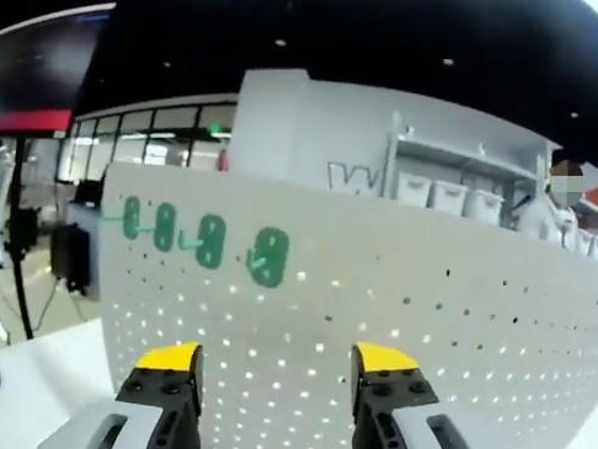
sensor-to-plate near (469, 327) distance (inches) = 6.0
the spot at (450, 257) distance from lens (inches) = 6.2
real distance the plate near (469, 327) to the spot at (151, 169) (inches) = 11.9
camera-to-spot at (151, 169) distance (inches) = 8.4
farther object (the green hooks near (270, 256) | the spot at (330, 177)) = spot at (330, 177)
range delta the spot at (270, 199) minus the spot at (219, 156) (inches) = -93.9
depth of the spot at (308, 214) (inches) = 7.1
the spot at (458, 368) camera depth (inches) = 6.1
